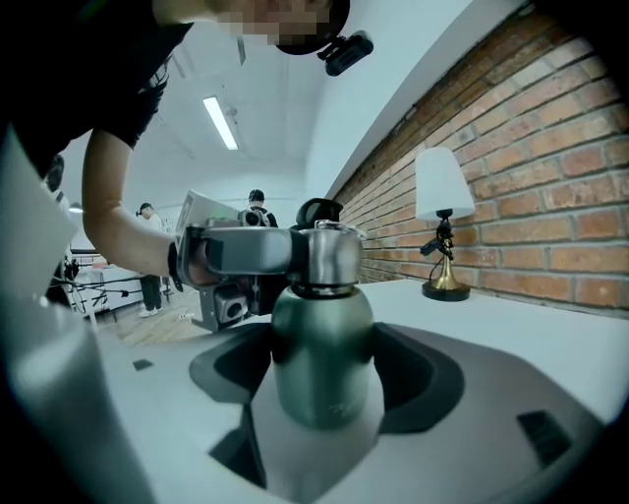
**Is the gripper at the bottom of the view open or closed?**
The gripper is open, with its fingers apart on either side of the green bottle.

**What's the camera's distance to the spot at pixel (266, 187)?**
The depth is 3.524 m.

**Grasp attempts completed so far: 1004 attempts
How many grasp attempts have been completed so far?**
1004 grasp attempts have been completed so far.

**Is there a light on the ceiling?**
Yes, there is a long, bright light on the ceiling.

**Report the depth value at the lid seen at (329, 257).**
Somewhere near 0.087 m.

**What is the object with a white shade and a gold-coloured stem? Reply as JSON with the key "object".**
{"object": "table lamp"}

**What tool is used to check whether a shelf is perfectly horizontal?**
A spirit level

